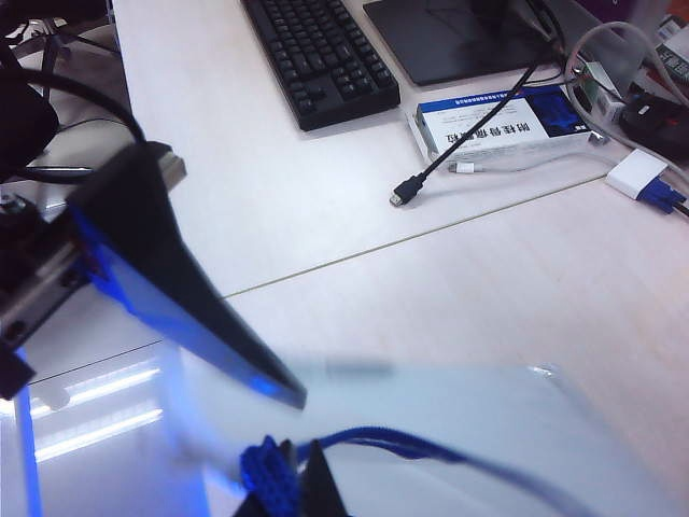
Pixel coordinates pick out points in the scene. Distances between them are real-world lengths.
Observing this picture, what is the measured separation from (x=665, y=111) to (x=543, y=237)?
231mm

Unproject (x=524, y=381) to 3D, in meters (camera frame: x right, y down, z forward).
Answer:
(0.151, 0.108, 0.427)

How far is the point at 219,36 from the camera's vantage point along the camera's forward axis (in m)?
0.76

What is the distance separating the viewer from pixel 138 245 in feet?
0.46

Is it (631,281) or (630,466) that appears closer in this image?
(630,466)

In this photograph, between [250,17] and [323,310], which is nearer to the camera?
[323,310]

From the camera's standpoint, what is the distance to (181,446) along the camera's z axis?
1.309ft

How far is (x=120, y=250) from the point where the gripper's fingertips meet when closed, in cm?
7.8

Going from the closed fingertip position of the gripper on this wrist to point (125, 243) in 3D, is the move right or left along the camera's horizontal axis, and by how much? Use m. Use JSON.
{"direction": "left", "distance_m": 0.054}

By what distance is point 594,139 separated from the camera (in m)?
0.60

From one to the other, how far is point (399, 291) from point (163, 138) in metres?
0.37

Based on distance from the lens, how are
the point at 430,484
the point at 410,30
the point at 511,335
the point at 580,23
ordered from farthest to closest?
the point at 410,30 → the point at 580,23 → the point at 511,335 → the point at 430,484

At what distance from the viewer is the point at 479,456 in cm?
39.2

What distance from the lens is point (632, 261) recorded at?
1.636 ft

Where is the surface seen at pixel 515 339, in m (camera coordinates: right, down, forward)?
(0.151, 0.076, 0.450)

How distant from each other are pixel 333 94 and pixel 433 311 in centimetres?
32.0

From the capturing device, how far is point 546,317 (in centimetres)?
46.3

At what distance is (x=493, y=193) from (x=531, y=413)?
0.25 meters

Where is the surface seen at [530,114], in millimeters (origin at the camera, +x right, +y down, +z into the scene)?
(219, -174, 600)

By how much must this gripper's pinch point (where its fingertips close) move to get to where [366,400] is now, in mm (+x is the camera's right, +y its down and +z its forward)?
(23, 85, 324)

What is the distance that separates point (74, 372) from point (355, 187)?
0.34 m

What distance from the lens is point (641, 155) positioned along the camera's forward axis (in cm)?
56.4

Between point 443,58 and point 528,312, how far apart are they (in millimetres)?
405

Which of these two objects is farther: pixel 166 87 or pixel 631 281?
pixel 166 87

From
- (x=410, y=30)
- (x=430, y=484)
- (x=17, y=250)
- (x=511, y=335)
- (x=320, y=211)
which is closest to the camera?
(x=17, y=250)

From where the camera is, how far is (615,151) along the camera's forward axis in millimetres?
592

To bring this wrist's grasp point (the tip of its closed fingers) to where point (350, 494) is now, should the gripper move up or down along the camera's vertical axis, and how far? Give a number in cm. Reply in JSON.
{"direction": "down", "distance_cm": 14.5}
